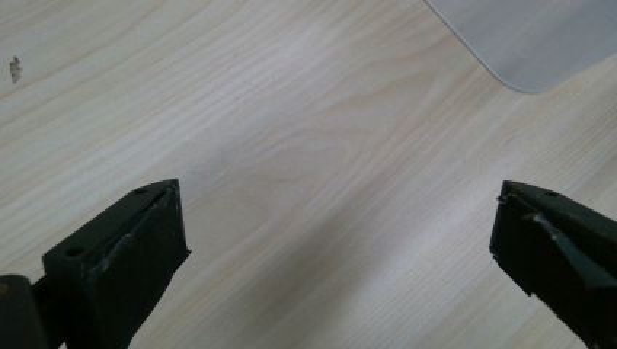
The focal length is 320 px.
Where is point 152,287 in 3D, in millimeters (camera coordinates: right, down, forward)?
(-38, 27, 76)

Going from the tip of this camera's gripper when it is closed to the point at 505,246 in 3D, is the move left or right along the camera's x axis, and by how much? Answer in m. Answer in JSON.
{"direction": "right", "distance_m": 0.043}

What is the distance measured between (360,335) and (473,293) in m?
0.06

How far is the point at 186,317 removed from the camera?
0.15 meters

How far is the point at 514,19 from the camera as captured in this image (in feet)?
0.65

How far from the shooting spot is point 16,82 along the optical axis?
17.0 cm

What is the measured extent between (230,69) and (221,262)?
0.348ft

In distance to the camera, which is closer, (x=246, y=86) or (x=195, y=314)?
(x=195, y=314)

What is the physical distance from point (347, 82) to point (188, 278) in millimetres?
135

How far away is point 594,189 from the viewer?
179mm

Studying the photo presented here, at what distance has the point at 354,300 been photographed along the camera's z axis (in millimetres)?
158

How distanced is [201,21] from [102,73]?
62 mm

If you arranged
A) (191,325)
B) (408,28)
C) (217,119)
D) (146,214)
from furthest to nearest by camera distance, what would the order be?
1. (408,28)
2. (217,119)
3. (191,325)
4. (146,214)

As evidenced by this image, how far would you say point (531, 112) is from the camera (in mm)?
186

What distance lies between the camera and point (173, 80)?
0.17 meters

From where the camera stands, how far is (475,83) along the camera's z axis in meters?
0.19

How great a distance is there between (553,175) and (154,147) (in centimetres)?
22.2

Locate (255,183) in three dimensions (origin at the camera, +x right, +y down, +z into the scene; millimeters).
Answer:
(-28, 5, 166)

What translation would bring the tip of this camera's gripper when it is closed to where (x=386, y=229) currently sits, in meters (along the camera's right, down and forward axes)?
(0.031, 0.021, 0.053)

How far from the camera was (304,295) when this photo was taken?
15.7cm

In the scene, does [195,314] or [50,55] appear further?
[50,55]

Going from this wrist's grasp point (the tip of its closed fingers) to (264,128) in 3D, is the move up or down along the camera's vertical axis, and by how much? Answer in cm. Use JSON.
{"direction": "up", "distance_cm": 3.3}

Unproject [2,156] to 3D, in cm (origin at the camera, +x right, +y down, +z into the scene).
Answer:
(-15.7, -0.9, 16.1)

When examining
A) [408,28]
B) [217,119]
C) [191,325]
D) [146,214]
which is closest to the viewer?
[146,214]

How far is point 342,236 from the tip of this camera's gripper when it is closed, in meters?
0.06

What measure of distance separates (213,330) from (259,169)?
0.08 m

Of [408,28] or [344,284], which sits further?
[408,28]
